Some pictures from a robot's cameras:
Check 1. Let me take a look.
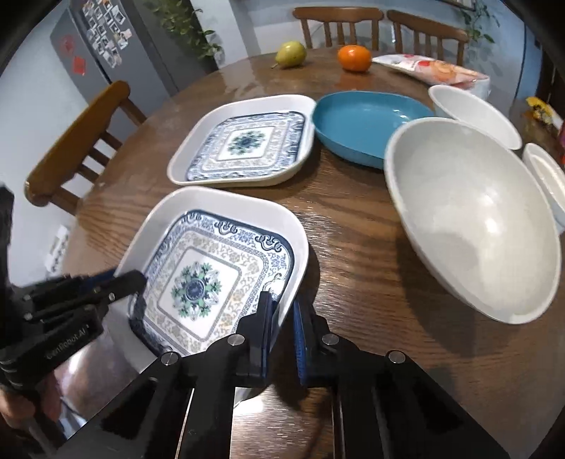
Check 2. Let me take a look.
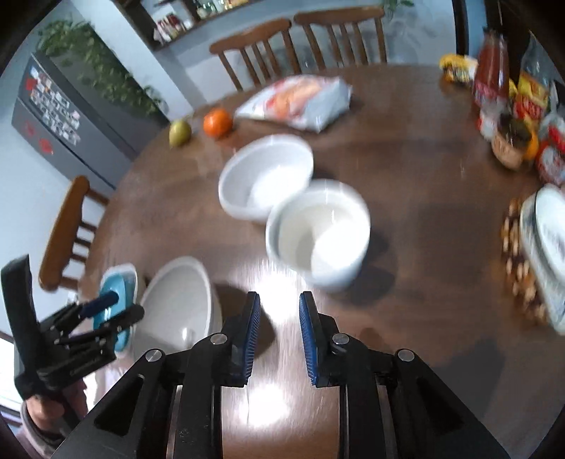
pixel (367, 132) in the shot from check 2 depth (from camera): 27 centimetres
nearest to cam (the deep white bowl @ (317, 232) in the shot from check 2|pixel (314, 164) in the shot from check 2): the deep white bowl @ (317, 232) in the shot from check 2
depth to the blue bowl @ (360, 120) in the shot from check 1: 19 centimetres
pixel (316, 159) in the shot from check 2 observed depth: 28 centimetres
